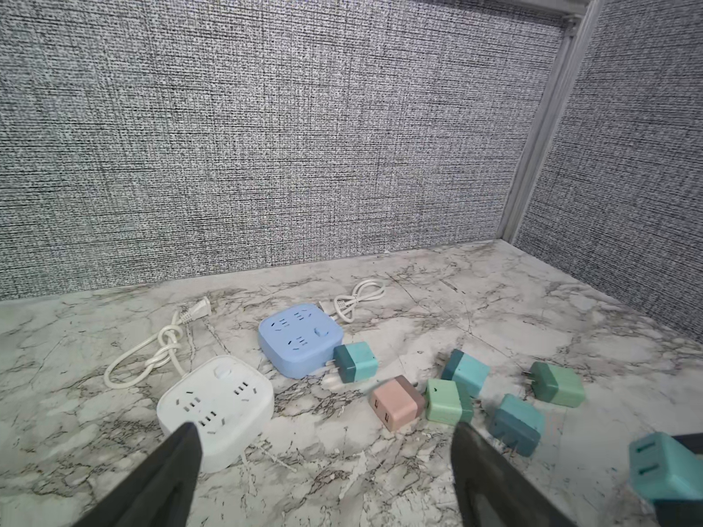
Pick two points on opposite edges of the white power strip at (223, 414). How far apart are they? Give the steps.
Real size ≈ 10.0 cm
Opposite edges: (185, 376), (251, 442)
Size in the image = √((251 - 185)² + (442 - 376)²) = 93 px
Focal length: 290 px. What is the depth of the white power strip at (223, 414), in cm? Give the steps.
Depth = focal length · real size / size in the image = 290 · 10.0 / 93 = 31.2 cm
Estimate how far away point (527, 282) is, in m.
0.60
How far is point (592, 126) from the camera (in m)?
0.63
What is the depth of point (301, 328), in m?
0.40
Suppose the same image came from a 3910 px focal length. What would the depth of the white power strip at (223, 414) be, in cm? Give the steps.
Depth = focal length · real size / size in the image = 3910 · 10.0 / 93 = 420.4 cm
